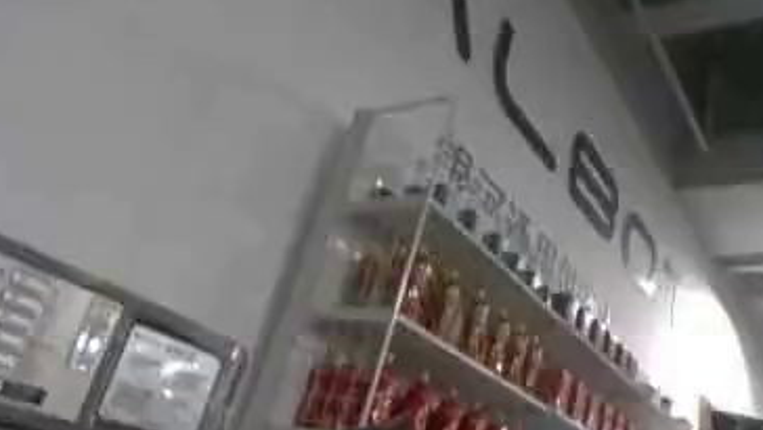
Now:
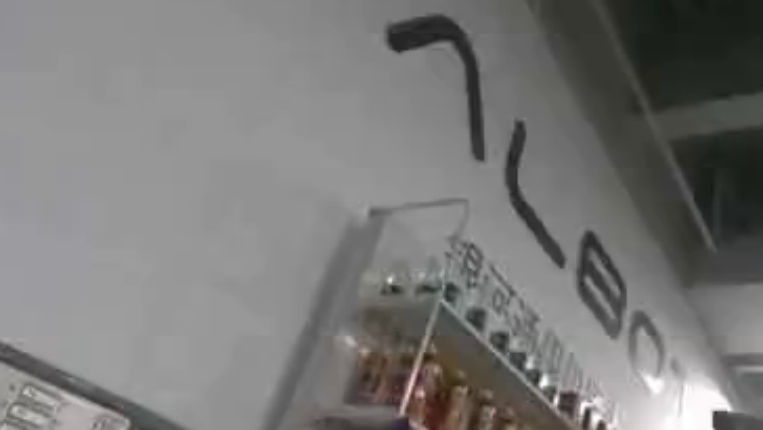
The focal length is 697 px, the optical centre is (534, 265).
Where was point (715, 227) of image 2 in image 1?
[708, 127]
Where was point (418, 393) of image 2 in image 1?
[411, 293]
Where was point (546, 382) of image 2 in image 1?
[538, 283]
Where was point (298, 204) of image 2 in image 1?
[281, 107]
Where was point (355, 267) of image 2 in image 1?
[343, 171]
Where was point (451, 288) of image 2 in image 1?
[441, 189]
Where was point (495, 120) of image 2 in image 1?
[480, 18]
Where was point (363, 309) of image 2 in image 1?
[353, 213]
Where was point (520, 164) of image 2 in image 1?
[508, 64]
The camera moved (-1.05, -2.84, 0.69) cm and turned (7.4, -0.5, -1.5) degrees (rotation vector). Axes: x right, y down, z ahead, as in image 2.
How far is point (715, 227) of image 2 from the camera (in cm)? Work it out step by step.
In image 1: (708, 127)
Lens distortion: small
With the camera's turn undone = (708, 127) rotated by (-7.4, 0.5, 1.5) degrees = (714, 223)
Parallax in y = 223 − 227 = -4 px, too small to triangulate
Depth by eye ≈ 500.0 cm
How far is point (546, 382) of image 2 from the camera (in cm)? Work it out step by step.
In image 1: (538, 283)
Lens distortion: small
With the camera's turn undone = (538, 283) rotated by (-7.4, 0.5, 1.5) degrees = (543, 374)
Parallax in y = 374 − 382 = -8 px, too small to triangulate
Depth by eye ≈ 231.8 cm
